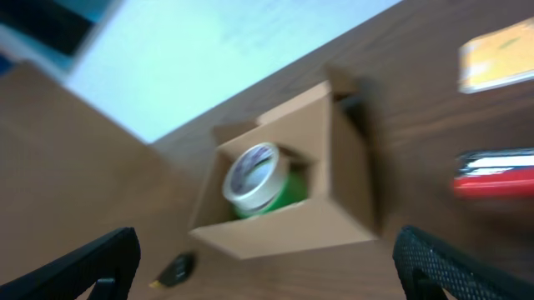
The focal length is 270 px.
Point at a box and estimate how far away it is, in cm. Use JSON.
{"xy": [327, 221], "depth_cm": 25.3}
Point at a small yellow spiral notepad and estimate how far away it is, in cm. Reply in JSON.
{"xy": [497, 53], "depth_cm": 29.4}
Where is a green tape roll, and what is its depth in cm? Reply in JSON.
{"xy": [294, 192], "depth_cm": 34.8}
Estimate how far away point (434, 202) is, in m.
0.260
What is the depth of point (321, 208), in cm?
23.6
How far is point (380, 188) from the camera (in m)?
0.306
